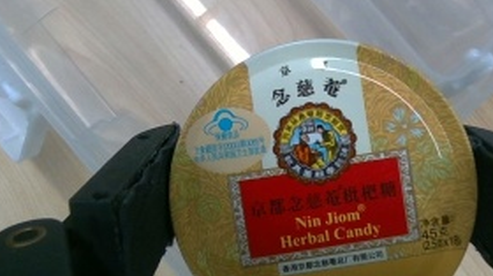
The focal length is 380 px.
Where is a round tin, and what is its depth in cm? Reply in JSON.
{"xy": [323, 190], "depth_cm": 7.7}
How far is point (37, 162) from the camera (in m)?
0.25
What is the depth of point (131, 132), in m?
0.25
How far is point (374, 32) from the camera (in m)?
0.28
